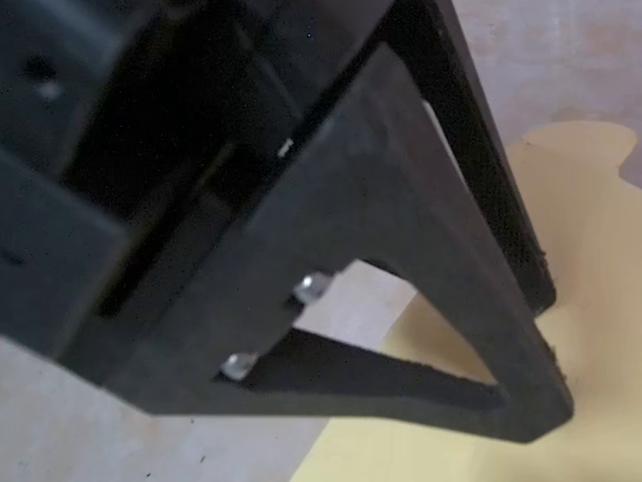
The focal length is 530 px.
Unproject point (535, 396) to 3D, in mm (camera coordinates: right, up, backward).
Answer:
(43, -29, -98)

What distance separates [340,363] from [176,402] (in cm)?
2.8

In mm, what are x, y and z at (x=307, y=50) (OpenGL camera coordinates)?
(-1, 20, -65)

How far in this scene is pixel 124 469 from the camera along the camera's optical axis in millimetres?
265

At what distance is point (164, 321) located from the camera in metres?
0.08

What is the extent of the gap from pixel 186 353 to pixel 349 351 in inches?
1.20

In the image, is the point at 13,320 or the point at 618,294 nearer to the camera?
the point at 13,320

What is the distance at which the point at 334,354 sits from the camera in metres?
0.10

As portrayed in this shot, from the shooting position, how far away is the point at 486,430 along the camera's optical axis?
106mm

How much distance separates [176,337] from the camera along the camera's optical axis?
8.5 cm

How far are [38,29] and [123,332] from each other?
4.5 cm

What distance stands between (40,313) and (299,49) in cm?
4.2

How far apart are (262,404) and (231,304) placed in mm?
25

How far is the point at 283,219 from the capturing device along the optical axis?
0.229ft

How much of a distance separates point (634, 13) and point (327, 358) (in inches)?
13.77

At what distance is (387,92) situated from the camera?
67 millimetres

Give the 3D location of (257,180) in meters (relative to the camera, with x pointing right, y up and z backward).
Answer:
(-0.007, 0.007, -0.073)

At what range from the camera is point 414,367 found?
0.342 ft

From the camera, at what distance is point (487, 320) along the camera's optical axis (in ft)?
0.28
